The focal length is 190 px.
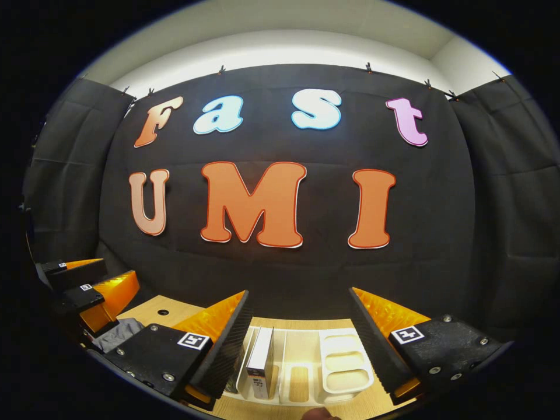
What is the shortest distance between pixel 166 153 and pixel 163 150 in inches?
1.17

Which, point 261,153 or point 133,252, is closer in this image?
point 261,153

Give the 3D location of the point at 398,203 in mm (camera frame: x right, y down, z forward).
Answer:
(418, -27, 568)

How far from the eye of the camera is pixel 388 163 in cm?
56.6

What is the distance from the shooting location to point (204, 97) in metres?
0.65

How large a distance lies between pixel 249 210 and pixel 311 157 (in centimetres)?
28.7

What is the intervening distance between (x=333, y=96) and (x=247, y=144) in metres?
0.40

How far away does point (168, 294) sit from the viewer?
2.363 feet

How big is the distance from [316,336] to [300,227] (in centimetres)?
38.2

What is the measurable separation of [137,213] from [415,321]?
0.98 meters

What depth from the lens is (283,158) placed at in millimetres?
599

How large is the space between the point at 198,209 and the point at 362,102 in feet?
2.56

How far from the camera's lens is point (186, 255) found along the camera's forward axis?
68.1 cm

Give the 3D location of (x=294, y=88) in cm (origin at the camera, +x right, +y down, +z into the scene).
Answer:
(4.6, -54.8, 60.0)

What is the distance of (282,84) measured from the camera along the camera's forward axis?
0.60 m

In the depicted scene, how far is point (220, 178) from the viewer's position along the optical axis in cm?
62.4

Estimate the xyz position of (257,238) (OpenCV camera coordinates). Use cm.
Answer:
(-7.7, 11.1, 63.0)

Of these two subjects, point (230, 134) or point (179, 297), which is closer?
point (230, 134)

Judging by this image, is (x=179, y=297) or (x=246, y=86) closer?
(x=246, y=86)

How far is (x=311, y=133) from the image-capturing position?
0.59 meters

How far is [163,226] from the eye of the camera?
26.53 inches
